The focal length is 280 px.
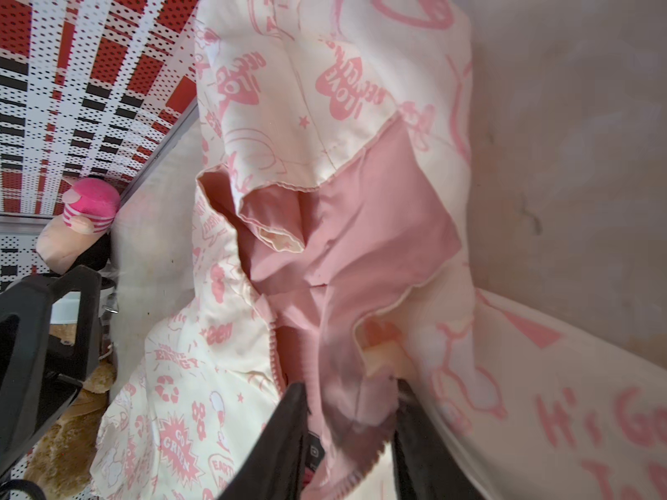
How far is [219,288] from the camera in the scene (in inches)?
7.79

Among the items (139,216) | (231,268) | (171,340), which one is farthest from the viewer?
(139,216)

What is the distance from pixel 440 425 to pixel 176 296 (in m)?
0.33

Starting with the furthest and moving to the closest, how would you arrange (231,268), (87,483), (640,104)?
(87,483)
(231,268)
(640,104)

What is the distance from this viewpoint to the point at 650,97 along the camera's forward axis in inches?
3.16

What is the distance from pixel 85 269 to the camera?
0.21 m

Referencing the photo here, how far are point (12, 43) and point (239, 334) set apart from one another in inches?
14.37

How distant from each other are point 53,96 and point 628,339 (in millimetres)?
553

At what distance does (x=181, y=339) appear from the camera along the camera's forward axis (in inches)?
10.08

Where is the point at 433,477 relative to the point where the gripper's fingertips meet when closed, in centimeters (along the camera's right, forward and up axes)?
(1.7, -3.7, 0.5)

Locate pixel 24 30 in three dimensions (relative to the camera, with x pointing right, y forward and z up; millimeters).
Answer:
(-294, 276, 196)

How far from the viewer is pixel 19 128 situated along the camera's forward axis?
0.40 m

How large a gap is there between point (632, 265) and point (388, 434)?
89 mm

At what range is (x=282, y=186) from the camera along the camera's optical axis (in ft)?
0.46

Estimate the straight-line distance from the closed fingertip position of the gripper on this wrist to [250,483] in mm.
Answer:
43

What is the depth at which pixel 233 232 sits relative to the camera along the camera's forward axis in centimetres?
18.9

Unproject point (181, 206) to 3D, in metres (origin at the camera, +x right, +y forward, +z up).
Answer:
(-0.178, 0.335, 0.049)

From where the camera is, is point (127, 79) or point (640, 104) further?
point (127, 79)

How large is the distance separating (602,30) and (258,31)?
153 millimetres

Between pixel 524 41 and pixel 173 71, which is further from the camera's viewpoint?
pixel 173 71

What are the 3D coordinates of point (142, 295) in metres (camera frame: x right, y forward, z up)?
(-0.284, 0.430, -0.063)

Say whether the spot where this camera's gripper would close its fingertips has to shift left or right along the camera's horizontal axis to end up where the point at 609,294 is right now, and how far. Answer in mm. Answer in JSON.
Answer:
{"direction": "right", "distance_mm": 84}

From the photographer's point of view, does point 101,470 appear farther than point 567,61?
Yes

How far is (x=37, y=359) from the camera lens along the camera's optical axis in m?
0.16

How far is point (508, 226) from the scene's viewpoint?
0.11 m

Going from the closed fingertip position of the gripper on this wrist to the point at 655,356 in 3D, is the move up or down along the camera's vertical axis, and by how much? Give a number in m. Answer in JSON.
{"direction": "up", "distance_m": 0.020}

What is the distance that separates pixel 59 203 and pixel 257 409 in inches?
27.32
